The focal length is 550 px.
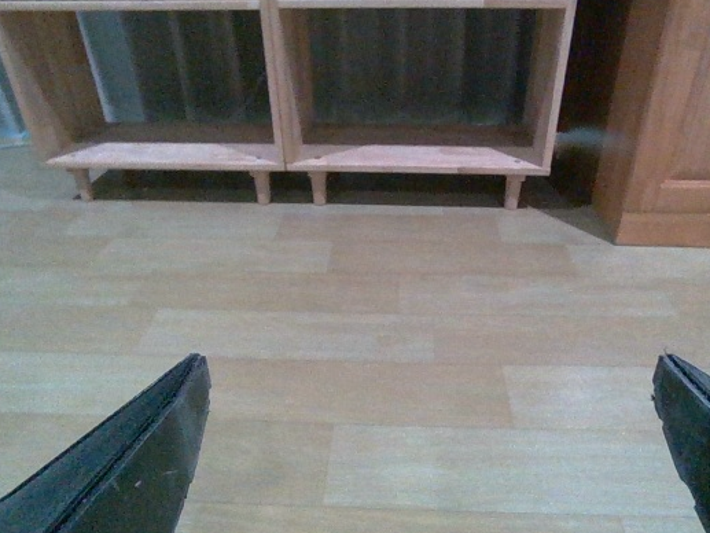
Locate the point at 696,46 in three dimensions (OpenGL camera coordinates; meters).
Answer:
(0.598, 0.385, -0.908)

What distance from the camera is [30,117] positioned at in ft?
4.205

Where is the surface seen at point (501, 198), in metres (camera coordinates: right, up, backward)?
(0.358, 0.165, -1.311)

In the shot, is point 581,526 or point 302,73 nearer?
point 581,526

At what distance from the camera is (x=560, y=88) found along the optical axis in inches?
44.00

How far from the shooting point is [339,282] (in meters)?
1.044

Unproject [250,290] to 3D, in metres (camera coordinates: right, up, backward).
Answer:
(-0.193, -0.044, -1.028)

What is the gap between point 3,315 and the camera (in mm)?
988

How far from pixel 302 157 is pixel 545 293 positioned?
661mm

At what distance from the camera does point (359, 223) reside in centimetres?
123.2

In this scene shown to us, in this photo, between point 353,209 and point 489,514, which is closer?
point 489,514

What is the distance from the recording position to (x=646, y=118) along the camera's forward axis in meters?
0.980

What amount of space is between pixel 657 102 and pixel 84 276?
113.1 cm

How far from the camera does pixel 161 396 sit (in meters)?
0.088

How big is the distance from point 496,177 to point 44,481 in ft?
4.673

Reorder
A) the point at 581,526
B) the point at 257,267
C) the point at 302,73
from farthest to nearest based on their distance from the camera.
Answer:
1. the point at 302,73
2. the point at 257,267
3. the point at 581,526

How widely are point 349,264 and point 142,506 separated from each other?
1013 millimetres

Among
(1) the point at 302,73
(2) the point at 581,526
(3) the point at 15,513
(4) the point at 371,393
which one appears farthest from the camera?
(1) the point at 302,73

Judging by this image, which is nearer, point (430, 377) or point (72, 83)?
point (430, 377)

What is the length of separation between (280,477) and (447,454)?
8.45 inches

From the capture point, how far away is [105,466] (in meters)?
0.074

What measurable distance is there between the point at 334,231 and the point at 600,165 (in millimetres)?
604

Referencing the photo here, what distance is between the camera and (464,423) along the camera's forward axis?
75.4 centimetres
